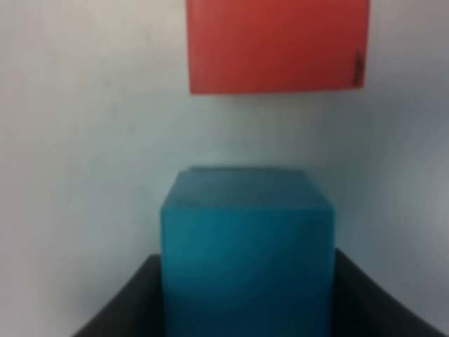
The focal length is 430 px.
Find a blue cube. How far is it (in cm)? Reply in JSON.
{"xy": [248, 243], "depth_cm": 10.2}
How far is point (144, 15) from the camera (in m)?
0.13
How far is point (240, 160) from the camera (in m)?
0.14
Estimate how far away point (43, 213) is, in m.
0.14
